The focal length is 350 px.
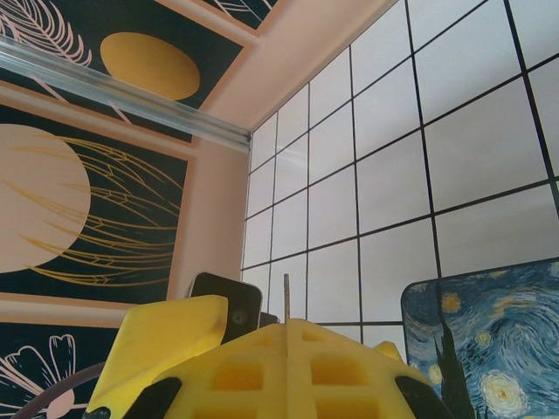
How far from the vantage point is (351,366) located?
2.76 inches

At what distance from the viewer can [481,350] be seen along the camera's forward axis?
7.90 inches

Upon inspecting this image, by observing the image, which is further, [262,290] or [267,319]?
[262,290]

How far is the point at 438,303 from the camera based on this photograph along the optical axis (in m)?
0.23

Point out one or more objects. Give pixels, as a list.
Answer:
- key [286, 301]

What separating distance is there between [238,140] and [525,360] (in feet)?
2.34

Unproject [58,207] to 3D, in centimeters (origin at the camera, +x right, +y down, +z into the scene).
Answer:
(-38.1, -1.0, 59.2)

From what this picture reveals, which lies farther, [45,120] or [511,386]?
[45,120]

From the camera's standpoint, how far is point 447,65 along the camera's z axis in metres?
0.36

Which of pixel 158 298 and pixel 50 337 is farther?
pixel 158 298

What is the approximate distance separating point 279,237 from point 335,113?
21.1cm

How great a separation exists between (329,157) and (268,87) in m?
0.26

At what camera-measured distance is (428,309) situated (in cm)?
23.5

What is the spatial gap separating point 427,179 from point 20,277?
605mm

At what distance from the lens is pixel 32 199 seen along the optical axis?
57.4 centimetres

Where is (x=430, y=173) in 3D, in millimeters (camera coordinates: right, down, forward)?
(152, -40, 346)

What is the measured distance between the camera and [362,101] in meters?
0.46

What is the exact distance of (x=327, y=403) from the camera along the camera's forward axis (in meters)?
0.06
